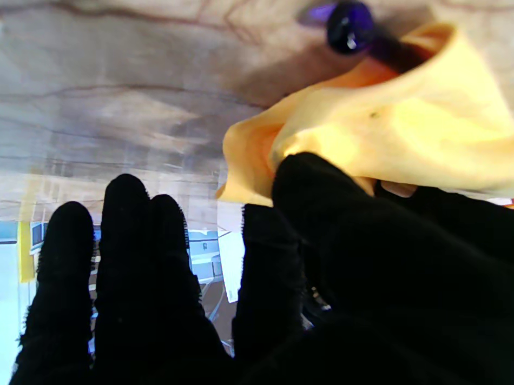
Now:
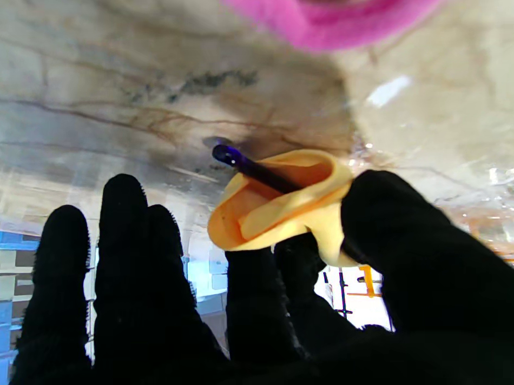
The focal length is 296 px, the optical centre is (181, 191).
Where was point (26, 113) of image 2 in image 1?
[54, 30]
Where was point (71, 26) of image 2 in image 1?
out of view
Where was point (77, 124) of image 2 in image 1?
[124, 36]
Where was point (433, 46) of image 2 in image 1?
out of view
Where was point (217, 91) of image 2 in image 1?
out of view
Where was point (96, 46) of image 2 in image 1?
out of view
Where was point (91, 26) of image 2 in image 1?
out of view
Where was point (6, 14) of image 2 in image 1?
out of view
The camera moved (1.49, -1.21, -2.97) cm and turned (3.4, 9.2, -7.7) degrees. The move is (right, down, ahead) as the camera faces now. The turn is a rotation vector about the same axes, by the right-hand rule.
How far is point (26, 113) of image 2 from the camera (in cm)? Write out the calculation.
In image 1: (54, 30)
Lens distortion: small
With the camera's turn undone = (54, 30) rotated by (-3.4, -9.2, 7.7) degrees = (22, 21)
Parallax in y = 21 − 113 = -92 px
Pixels from centre = 21 − 191 = -170 px
Depth = (focal length × move down − pixels from centre × move ahead) ÷ parallax = (296 × (-1.21) − (-170) × (-2.97)) ÷ (-92) = (-358.16 − 504.9) ÷ (-92) = -863.06 ÷ (-92) = 9.4 cm
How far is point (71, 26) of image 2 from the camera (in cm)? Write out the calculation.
In image 1: out of view, so can't triangulate
Estimated depth ≈ 6.0 cm
